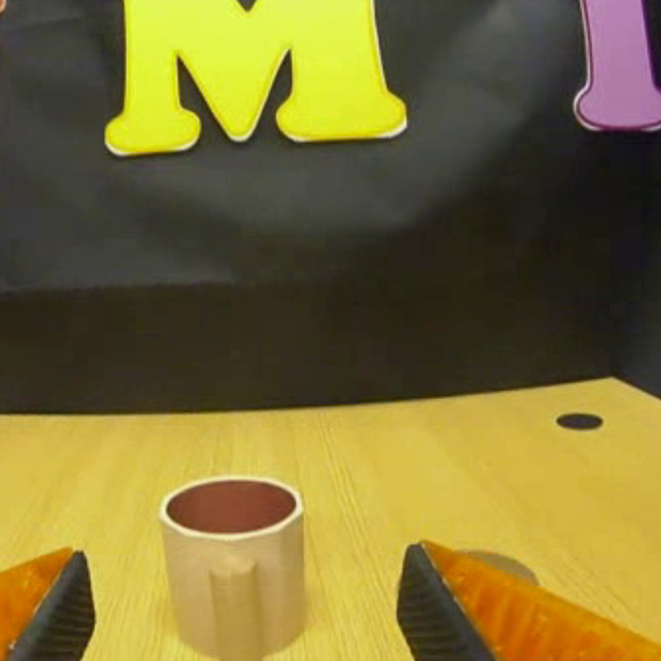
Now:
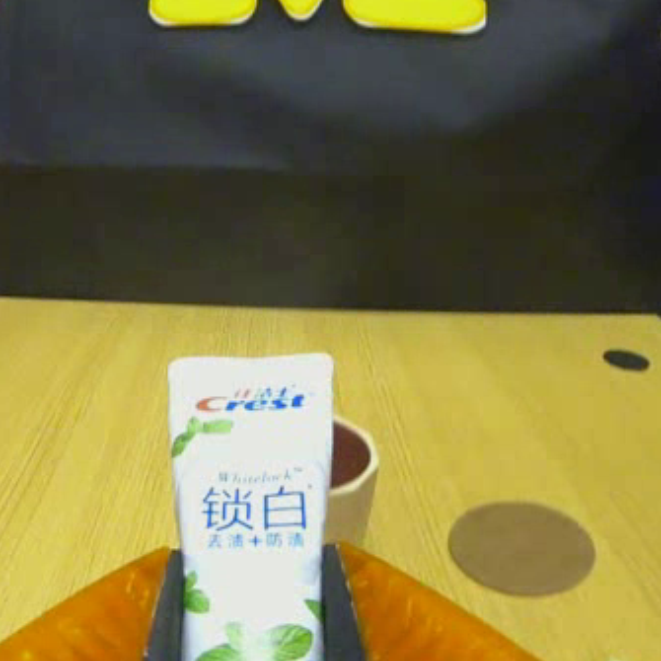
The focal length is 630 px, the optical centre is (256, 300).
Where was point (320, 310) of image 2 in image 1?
[284, 409]
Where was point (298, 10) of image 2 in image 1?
[237, 132]
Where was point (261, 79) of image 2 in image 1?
[209, 199]
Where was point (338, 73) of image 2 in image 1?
[277, 187]
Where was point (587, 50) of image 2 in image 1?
[504, 135]
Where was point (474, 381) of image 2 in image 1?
[430, 456]
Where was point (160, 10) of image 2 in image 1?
[116, 141]
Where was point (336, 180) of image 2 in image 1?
[286, 286]
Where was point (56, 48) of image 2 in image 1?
[23, 180]
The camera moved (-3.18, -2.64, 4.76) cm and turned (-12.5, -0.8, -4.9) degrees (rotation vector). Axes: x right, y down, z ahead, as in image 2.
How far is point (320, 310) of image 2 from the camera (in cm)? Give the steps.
In image 1: (284, 409)
Lens distortion: too large to triangulate
Depth ≈ 67.9 cm
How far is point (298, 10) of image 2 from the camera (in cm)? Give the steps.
In image 1: (237, 132)
Lens distortion: too large to triangulate
Depth ≈ 58.4 cm
